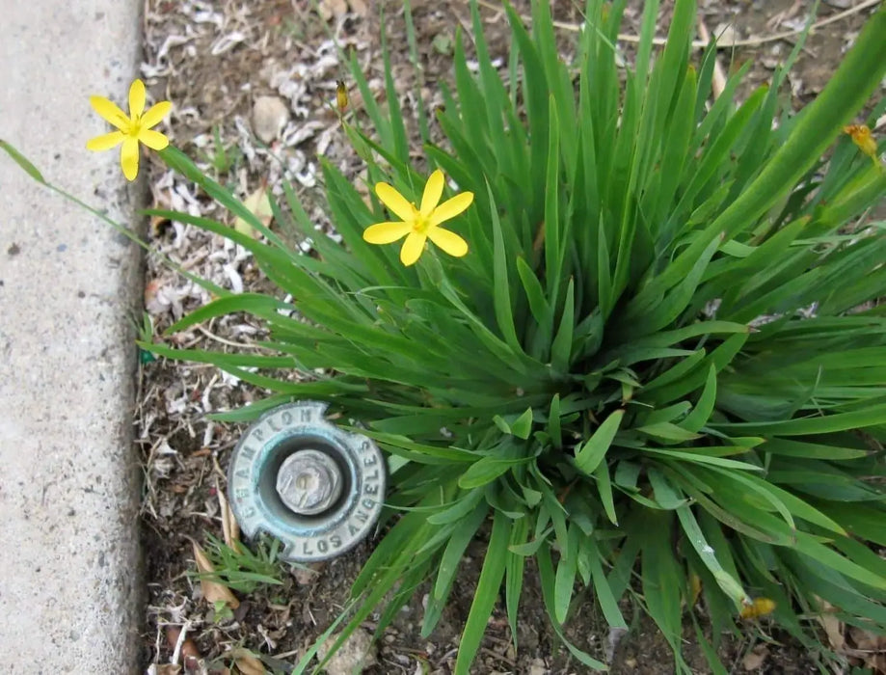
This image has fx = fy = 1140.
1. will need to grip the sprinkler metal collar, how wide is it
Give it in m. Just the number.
0.054
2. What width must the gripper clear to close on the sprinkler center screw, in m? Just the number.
0.022
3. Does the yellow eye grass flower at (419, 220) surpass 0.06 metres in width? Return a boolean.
false
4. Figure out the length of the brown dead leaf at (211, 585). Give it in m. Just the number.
0.029
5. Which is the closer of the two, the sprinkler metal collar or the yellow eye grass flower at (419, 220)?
yellow eye grass flower
